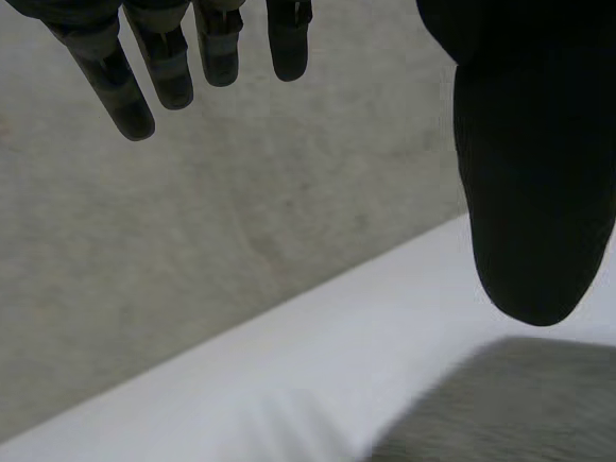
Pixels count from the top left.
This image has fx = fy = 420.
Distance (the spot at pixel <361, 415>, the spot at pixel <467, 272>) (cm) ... 28
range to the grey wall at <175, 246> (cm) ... 65
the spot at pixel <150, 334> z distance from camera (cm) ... 64
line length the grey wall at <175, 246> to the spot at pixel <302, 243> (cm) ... 21
